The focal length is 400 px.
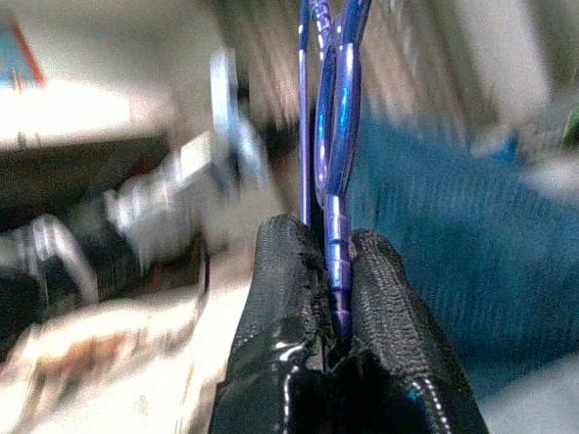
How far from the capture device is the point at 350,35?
0.258 ft

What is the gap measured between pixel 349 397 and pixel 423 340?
0.046 feet

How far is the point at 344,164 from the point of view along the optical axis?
85mm

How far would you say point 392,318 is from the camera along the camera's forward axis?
0.06 metres

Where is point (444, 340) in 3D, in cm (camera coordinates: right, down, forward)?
(2.4, 1.9, 6.2)

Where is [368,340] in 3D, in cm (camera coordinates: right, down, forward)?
(1.2, 1.9, 6.1)

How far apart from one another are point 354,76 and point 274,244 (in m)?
0.04

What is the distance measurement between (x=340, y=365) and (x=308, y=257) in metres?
0.02

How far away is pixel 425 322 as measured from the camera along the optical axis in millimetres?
63

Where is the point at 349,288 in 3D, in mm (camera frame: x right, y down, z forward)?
(11, 13, 72)

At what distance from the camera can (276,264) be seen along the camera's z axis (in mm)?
69

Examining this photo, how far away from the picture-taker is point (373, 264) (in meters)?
0.07

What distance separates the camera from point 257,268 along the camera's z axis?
0.07 meters

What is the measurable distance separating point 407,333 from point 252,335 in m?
0.02

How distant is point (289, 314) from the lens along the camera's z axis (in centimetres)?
6.0

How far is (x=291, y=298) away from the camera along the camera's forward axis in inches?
2.44
